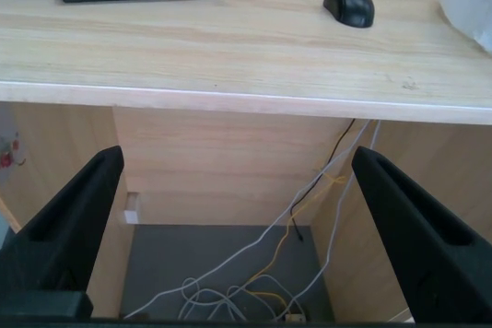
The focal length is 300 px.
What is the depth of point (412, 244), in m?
0.096
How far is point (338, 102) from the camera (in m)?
0.263
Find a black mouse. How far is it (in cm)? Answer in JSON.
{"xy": [360, 14], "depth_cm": 39.1}
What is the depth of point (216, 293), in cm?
107.6
